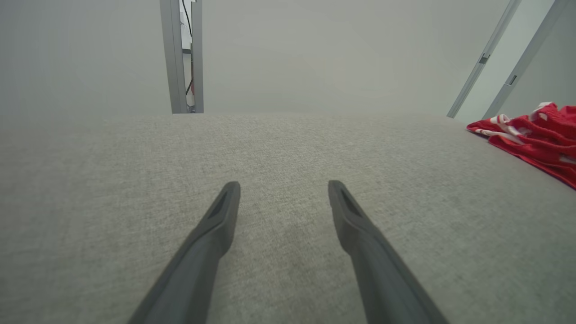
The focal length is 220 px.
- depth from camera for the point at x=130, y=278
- Maybe 0.084 m.
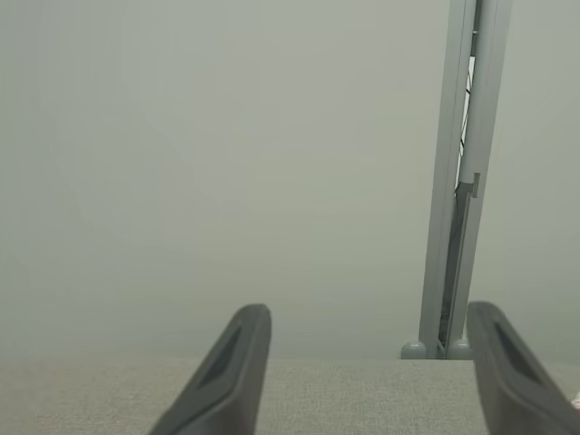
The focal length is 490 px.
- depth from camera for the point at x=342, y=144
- Maybe 0.654 m.
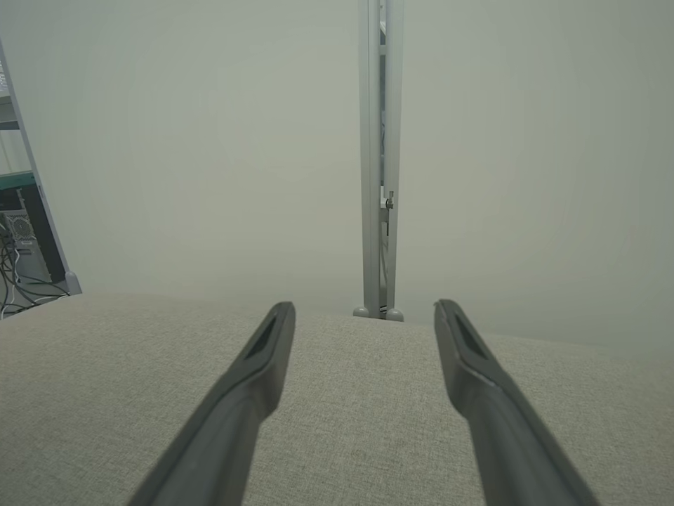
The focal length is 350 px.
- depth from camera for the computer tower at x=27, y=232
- Maybe 1.208 m.
